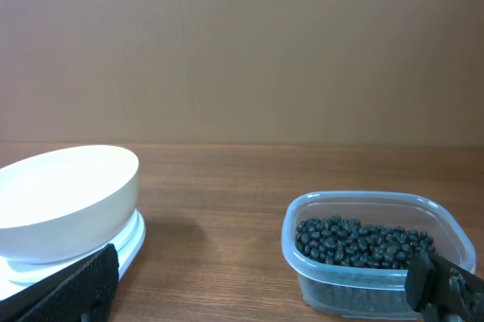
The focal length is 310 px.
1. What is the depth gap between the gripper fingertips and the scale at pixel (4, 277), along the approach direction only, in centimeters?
16cm
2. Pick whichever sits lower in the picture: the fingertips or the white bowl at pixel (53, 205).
the fingertips
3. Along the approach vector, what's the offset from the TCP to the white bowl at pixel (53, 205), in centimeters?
24cm
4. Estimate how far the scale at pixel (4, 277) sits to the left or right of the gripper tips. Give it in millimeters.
270mm to the left
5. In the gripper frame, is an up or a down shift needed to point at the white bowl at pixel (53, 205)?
down
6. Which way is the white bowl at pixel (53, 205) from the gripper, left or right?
left
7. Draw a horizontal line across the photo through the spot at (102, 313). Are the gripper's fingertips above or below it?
above
